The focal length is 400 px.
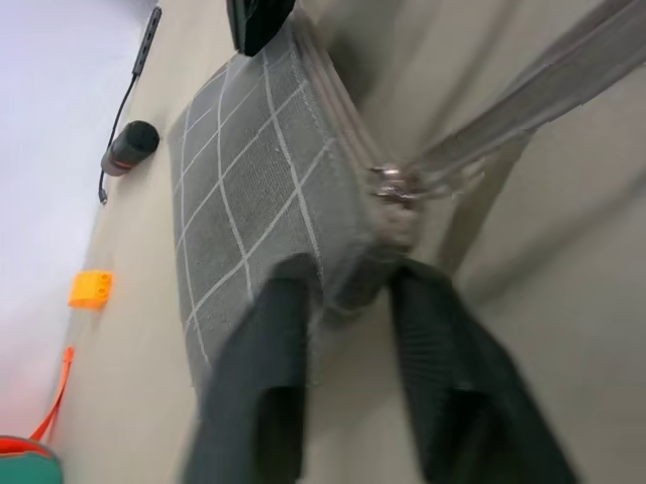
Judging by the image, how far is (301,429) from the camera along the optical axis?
2.72 inches

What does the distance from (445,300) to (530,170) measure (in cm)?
4.8

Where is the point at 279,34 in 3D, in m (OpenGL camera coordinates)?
(-0.018, 0.086, -0.162)

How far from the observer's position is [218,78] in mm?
201

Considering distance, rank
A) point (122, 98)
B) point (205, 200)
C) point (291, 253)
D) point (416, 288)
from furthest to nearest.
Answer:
point (122, 98) > point (205, 200) > point (291, 253) > point (416, 288)

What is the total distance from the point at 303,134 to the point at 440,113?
0.045 m

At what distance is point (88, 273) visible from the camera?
0.419 metres

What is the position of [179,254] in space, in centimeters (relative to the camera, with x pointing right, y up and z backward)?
(-6.2, -0.5, -17.4)

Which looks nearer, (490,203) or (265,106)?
(490,203)

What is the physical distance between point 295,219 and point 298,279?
0.036 m

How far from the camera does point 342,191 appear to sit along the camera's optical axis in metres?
0.098

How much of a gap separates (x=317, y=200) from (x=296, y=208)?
0.036 feet

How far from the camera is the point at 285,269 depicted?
0.288ft

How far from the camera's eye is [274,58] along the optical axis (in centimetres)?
16.0

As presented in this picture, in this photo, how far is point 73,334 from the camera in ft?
1.736

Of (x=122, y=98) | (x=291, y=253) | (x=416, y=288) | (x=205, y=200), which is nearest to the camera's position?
(x=416, y=288)

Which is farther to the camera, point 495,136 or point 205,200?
point 205,200

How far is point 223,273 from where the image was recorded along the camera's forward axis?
0.144 metres

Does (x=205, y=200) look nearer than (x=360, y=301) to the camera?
No

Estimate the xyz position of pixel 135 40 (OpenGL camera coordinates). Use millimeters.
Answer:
(-337, 368, -712)

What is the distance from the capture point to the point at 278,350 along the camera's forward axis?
0.066m

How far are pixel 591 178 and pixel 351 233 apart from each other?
5.6cm

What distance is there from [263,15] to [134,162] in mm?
356
